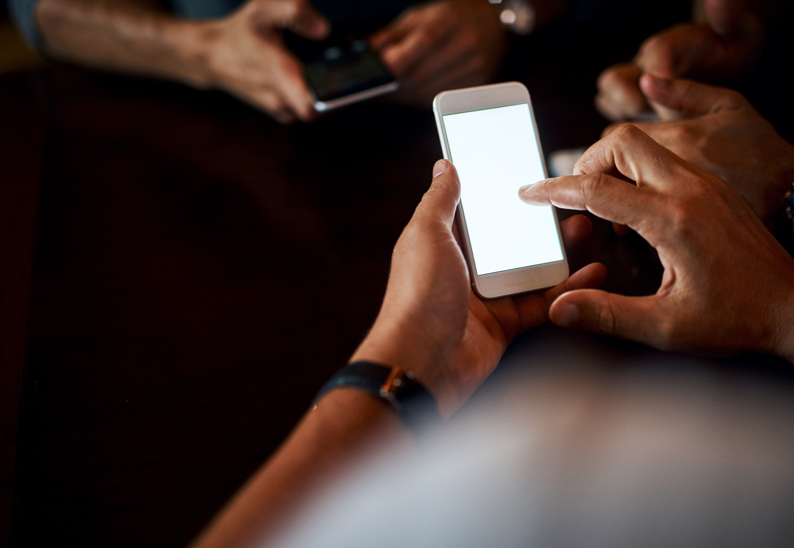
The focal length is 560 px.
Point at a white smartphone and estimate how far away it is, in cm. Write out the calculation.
Location: (495, 187)
Edge pixels: (477, 86), (523, 291)
Apparent span = √((523 - 477)² + (291 - 86)²) = 210 px
Physical span ≈ 13.5 cm
Depth = focal length · physical span / apparent span = 560 · 13.5 / 210 = 36.0 cm
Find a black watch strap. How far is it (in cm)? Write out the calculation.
Location: (388, 390)
Edge pixels: (337, 372), (437, 411)
Apparent span = √((437 - 337)² + (411 - 372)²) = 107 px
Physical span ≈ 5.3 cm
Depth = focal length · physical span / apparent span = 560 · 5.3 / 107 = 27.7 cm
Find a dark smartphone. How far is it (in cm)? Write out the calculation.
Location: (341, 70)
Edge pixels: (287, 45), (394, 90)
Apparent span = √((394 - 287)² + (90 - 45)²) = 116 px
Physical span ≈ 10.2 cm
Depth = focal length · physical span / apparent span = 560 · 10.2 / 116 = 49.2 cm
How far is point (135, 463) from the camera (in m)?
0.286
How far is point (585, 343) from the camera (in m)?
0.328
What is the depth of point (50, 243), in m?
0.401
